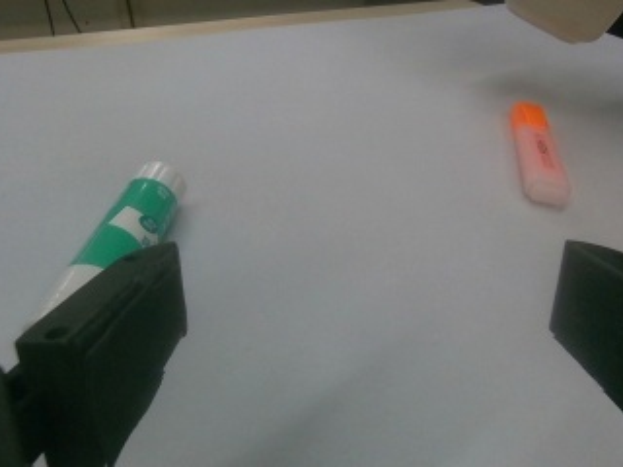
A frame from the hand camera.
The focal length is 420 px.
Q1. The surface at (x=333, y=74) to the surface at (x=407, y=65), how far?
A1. roughly 81 mm

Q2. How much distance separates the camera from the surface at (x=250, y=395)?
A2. roughly 154 mm

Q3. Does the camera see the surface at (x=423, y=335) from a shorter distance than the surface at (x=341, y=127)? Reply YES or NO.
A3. YES

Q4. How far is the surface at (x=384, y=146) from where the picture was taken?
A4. roughly 283 mm

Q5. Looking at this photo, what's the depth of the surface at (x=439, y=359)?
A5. roughly 170 mm

